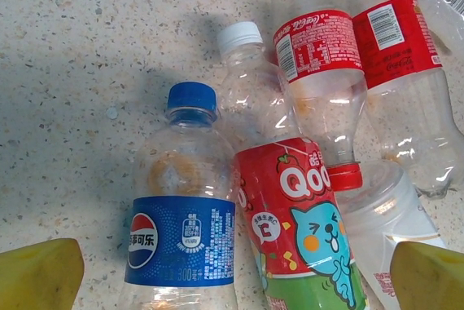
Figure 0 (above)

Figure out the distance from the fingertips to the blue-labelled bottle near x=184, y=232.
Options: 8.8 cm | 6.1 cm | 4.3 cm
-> 6.1 cm
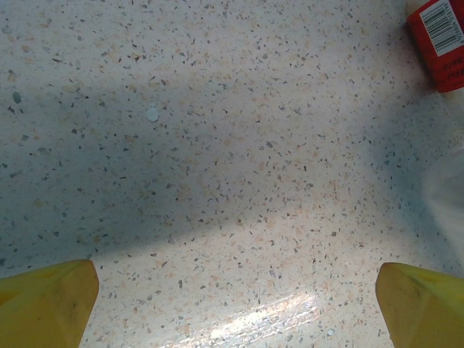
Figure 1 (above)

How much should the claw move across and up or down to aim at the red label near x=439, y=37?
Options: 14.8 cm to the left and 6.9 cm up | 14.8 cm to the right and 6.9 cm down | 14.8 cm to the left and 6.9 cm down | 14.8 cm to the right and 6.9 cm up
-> 14.8 cm to the right and 6.9 cm up
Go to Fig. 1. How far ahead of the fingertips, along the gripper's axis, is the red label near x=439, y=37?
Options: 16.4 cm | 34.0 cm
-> 16.4 cm
